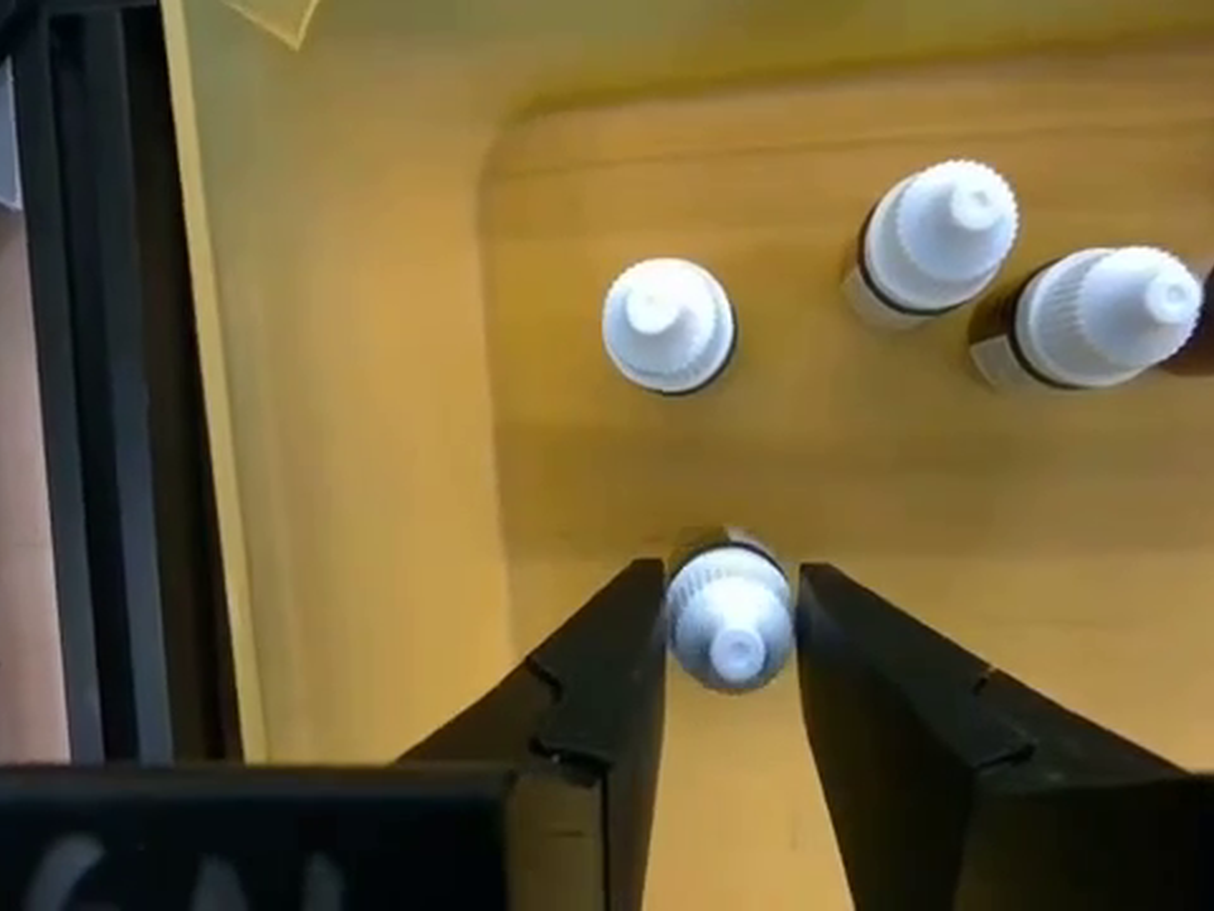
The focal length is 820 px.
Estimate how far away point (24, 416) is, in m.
0.155
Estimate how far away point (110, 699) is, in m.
0.137
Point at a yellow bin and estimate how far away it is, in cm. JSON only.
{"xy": [1182, 542], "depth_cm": 13.7}
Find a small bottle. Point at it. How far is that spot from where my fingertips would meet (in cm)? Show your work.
Where the fingertips would meet: pixel (745, 606), depth ~ 11.0 cm
Small bottle: pixel (942, 226), depth ~ 9.5 cm
Forward = object depth - fingertip depth = 9.5 - 11.0 = -1.5 cm
Right of the fingertips ~ 2.2 cm
Down from the fingertips ~ -4.7 cm
Distance = sqrt(forward**2 + right**2 + down**2) = sqrt((-1.5)**2 + 2.2**2 + (-4.7)**2) = 5.4 cm
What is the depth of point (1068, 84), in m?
0.134
